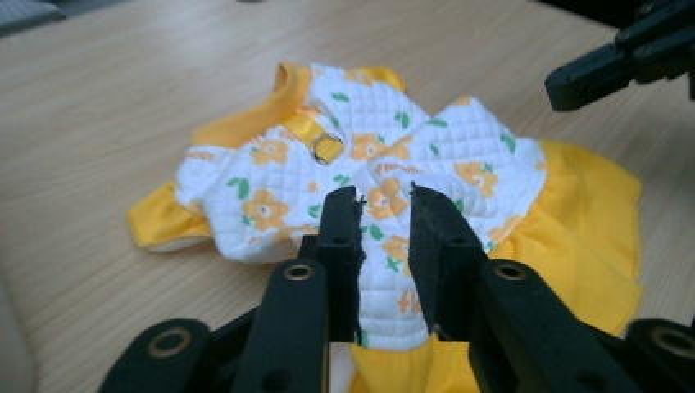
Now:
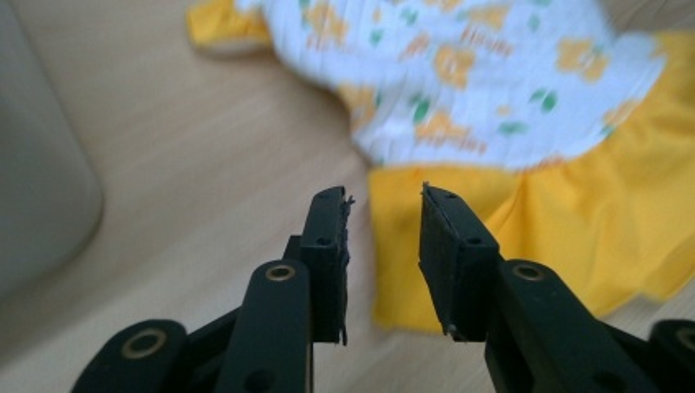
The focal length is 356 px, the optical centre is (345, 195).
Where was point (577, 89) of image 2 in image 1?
[475, 207]
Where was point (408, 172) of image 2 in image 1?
hidden
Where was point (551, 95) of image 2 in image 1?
hidden
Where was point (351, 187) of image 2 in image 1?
hidden
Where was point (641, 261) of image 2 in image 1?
hidden
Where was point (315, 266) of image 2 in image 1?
on the gripper
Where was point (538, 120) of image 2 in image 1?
hidden
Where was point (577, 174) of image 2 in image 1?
hidden
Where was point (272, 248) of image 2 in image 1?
out of view
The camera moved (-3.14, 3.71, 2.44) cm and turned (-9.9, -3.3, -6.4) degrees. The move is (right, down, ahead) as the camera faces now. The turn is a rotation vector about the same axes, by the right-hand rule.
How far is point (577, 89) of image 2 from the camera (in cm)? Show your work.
Match in image 1: (475, 207)
Lens distortion: small
With the camera's turn undone = (475, 207) rotated by (9.9, 3.3, 6.4) degrees = (501, 161)
Shift in x = 501 - 577 = -76 px
Pixels from centre = 501 - 345 = 156 px
Depth = (focal length × move right - pixels from centre × move ahead) / shift = (356 × (-3.14) - 156 × 2.44) / (-76) = (-1117.84 - 380.64) / (-76) = -1498.48 / (-76) = 19.7 cm
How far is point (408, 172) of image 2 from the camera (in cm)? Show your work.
Match in image 1: hidden, so can't triangulate
Depth by eye ≈ 16.3 cm
